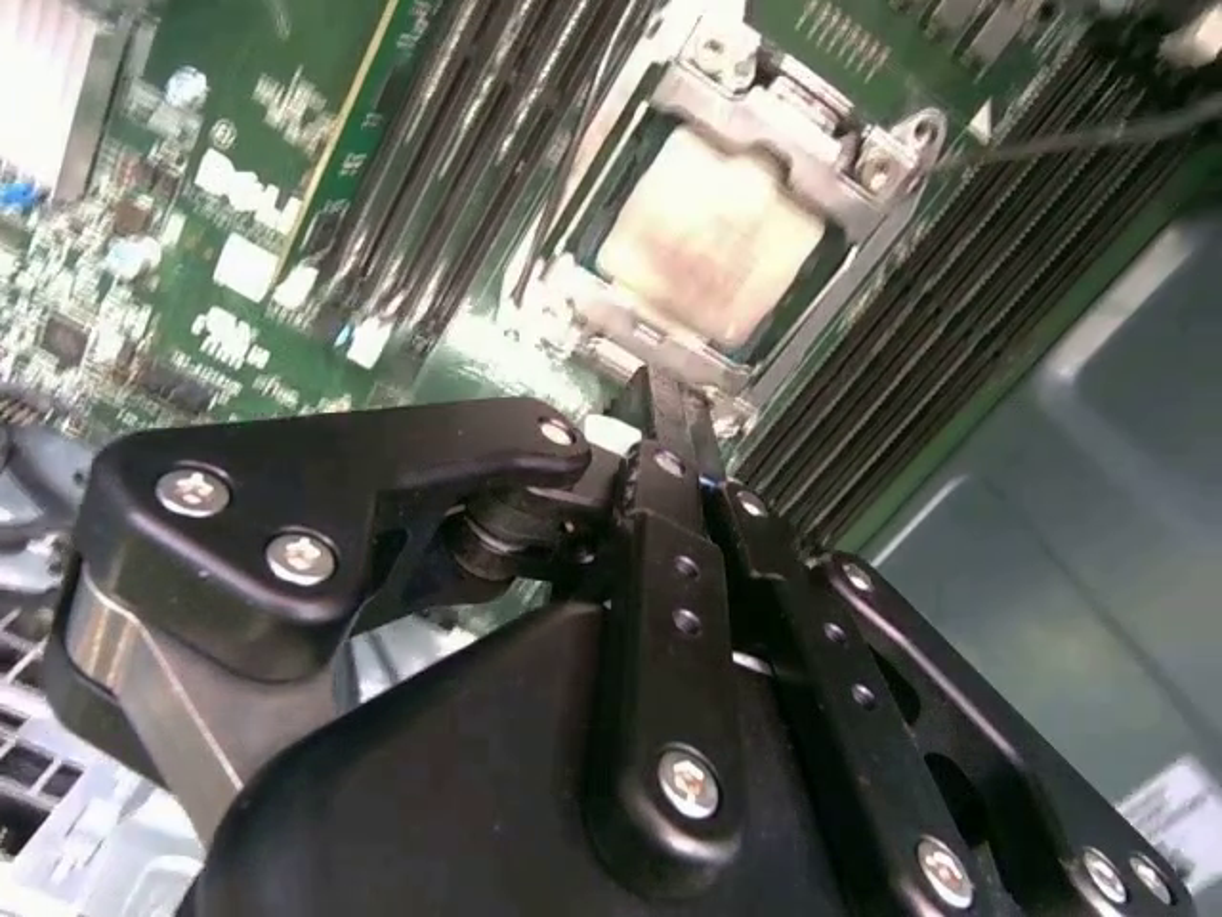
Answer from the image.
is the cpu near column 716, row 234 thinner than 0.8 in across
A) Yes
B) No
B)
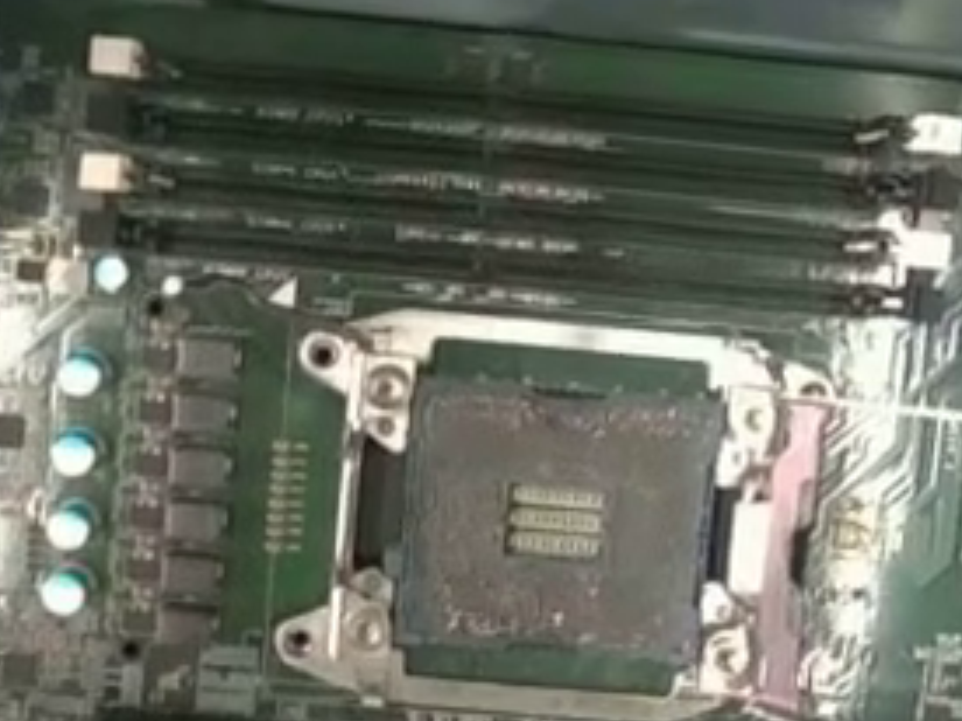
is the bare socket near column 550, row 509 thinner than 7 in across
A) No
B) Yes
B)
